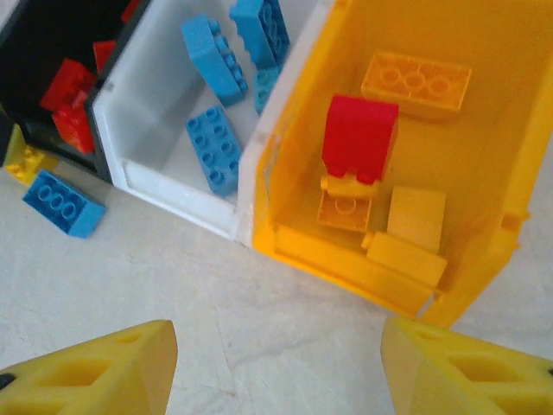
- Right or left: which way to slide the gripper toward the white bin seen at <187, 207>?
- The answer is left.
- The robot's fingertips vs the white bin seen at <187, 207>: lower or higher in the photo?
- In the photo, the robot's fingertips appear lower than the white bin seen at <187, 207>.
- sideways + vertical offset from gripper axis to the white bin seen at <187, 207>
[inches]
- The in-plane displacement from the gripper axis to the white bin seen at <187, 207> amounts to 2.4 inches to the left and 1.1 inches down.
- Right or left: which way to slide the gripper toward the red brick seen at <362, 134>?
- The answer is right.
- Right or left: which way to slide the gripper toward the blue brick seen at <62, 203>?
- The answer is left.
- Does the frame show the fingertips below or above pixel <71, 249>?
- In the frame, the fingertips are below pixel <71, 249>.
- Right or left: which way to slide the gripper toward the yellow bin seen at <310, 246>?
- The answer is right.
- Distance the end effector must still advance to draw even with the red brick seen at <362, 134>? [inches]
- About 3.7 inches.
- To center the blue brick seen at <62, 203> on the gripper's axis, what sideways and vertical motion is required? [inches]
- The in-plane displacement from the gripper axis to the blue brick seen at <62, 203> amounts to 6.9 inches to the left and 1.8 inches down.
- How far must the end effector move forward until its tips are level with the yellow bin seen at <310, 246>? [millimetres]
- About 100 millimetres along the axis.
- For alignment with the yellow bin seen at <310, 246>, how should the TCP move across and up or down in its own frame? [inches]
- Go 0.8 inches to the right and 1.4 inches down.
